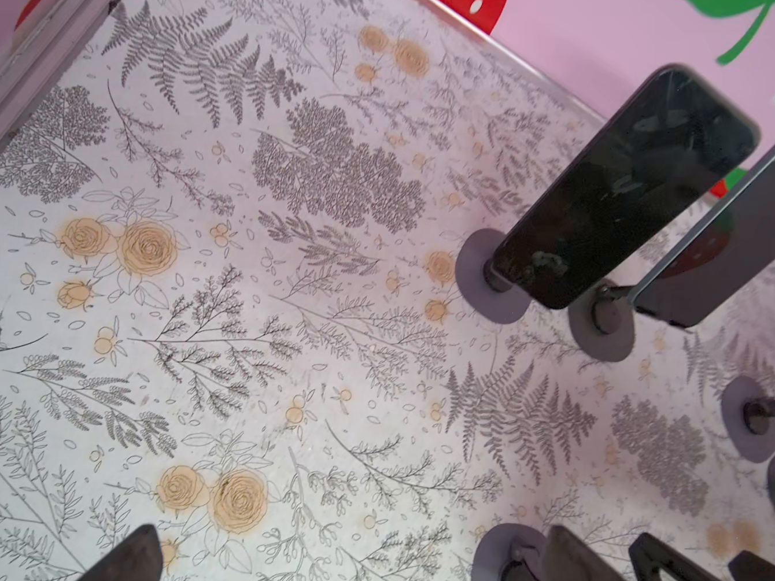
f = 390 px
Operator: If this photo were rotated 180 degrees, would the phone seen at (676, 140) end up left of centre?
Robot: yes
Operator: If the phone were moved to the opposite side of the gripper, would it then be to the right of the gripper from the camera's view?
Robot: no
